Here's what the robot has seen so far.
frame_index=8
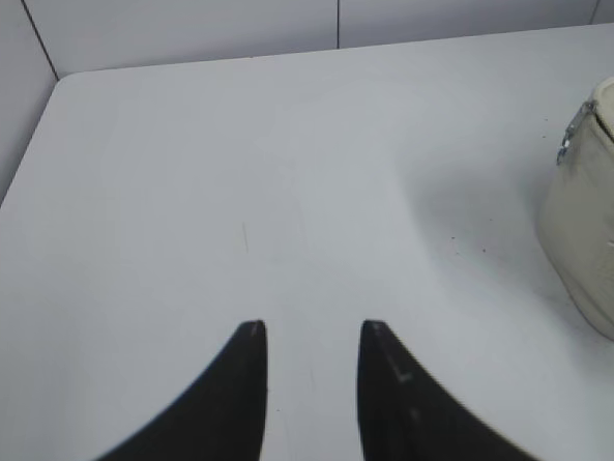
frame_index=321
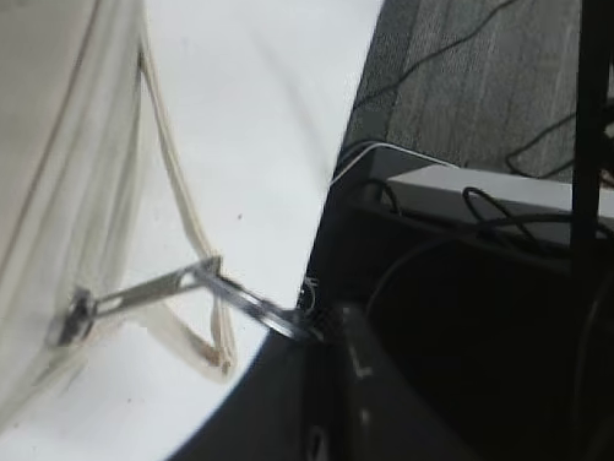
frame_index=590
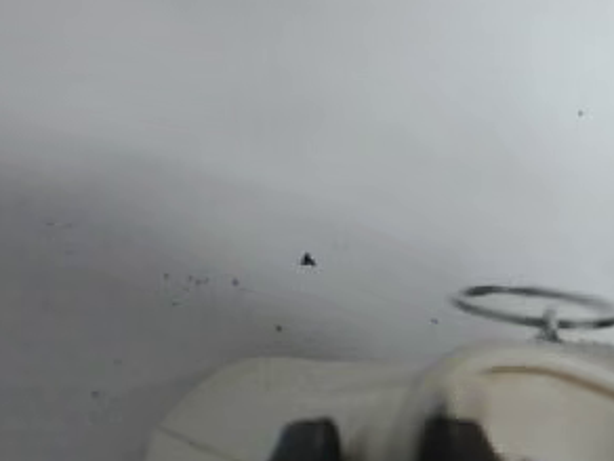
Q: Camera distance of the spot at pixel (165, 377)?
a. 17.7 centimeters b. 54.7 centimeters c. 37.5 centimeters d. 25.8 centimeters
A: d
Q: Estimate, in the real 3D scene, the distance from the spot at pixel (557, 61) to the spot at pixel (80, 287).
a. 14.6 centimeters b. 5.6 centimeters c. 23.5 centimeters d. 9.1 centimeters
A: a
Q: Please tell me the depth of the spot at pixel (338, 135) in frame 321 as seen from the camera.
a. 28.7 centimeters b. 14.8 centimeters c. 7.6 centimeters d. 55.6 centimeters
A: a
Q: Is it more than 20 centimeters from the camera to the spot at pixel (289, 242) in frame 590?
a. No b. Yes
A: b
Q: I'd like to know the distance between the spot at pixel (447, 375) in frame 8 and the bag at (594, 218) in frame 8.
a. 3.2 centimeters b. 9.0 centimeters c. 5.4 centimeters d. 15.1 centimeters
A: d
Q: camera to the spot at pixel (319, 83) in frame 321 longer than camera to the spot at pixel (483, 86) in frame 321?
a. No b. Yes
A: a
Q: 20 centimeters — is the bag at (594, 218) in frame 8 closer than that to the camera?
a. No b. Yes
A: a
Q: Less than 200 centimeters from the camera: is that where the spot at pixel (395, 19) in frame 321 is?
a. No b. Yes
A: b
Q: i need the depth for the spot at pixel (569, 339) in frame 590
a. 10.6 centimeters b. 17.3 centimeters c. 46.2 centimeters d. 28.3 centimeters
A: d
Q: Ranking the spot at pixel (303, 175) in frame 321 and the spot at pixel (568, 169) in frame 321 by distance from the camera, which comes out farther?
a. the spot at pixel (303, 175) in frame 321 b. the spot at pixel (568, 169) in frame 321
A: b
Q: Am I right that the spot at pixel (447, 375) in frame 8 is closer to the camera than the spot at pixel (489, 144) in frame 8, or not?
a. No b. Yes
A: b
